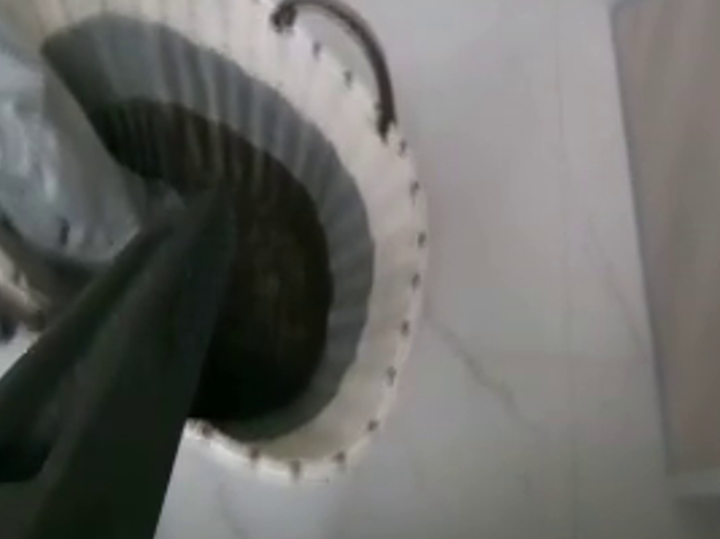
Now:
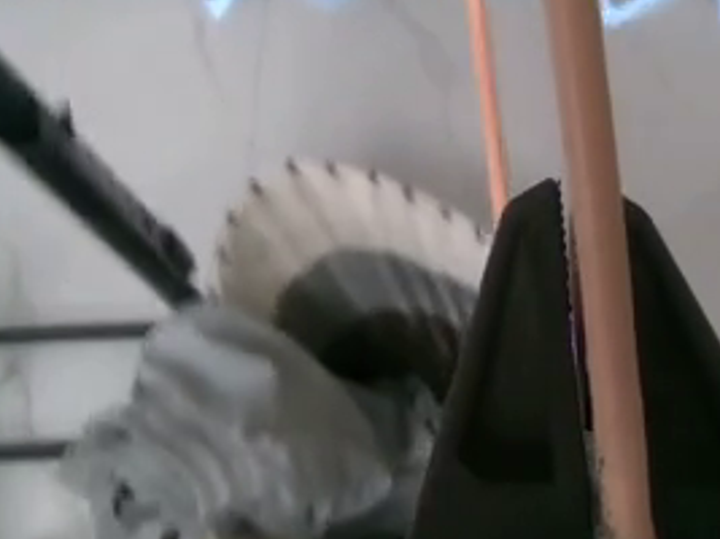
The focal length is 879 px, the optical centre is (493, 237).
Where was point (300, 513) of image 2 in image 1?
[57, 222]
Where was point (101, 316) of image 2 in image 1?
out of view
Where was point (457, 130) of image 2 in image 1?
out of view
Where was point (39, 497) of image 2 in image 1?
out of view
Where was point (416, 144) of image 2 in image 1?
out of view
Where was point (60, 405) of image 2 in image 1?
out of view
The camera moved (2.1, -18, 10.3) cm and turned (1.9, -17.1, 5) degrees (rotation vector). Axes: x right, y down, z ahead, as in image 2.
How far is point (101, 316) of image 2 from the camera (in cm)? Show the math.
Same point in image 1: out of view, so can't triangulate
Estimated depth ≈ 110.8 cm
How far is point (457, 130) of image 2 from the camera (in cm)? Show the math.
Same point in image 1: out of view, so can't triangulate
Estimated depth ≈ 122.1 cm
